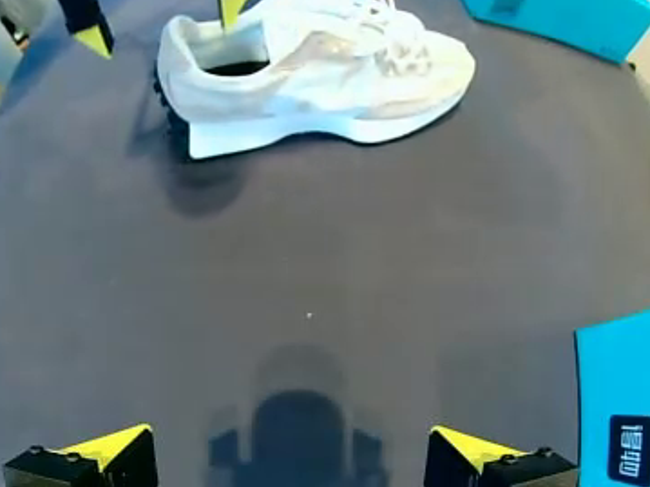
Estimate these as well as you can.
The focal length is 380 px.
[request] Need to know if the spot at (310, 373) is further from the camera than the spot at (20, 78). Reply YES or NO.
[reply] NO
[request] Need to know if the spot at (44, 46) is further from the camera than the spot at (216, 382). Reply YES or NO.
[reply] YES
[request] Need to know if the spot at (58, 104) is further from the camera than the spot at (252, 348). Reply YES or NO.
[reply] YES
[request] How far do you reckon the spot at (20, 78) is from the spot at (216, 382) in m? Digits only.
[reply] 0.494
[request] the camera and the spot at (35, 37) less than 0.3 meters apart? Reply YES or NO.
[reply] NO
